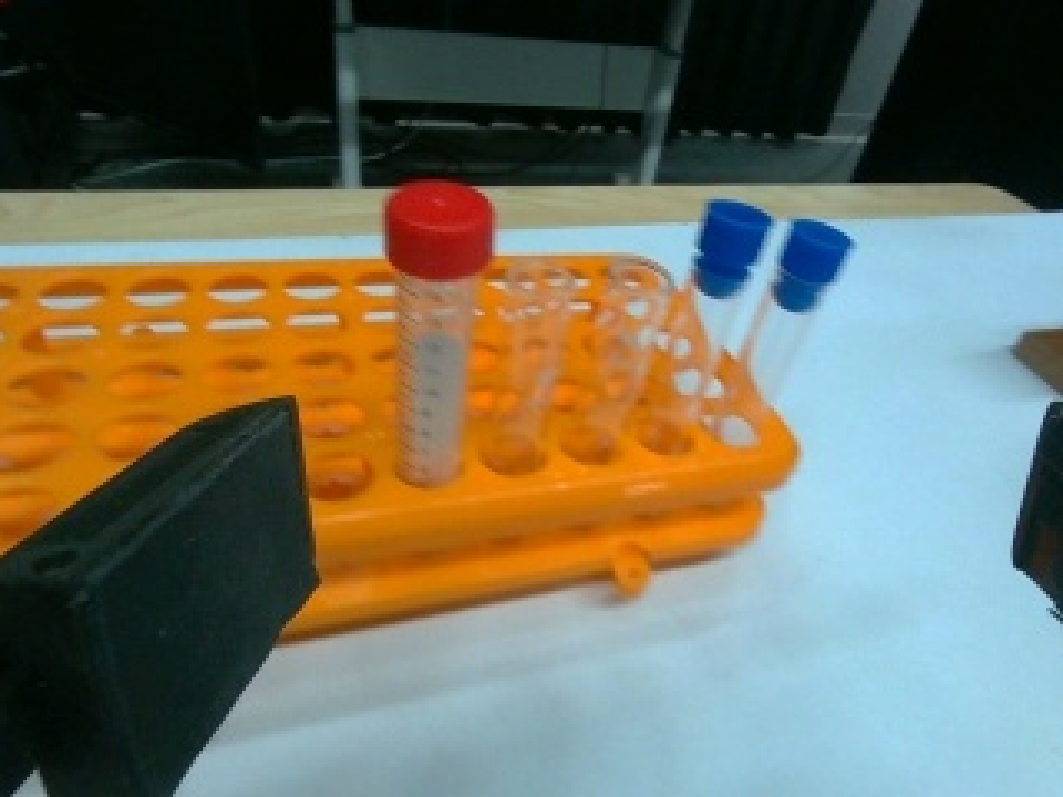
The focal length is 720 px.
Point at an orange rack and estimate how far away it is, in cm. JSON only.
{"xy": [64, 360], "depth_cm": 19.3}
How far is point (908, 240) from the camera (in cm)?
48.5
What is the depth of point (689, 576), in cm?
23.4
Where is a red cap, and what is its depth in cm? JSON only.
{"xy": [436, 210], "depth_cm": 13.5}
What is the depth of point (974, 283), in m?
0.450
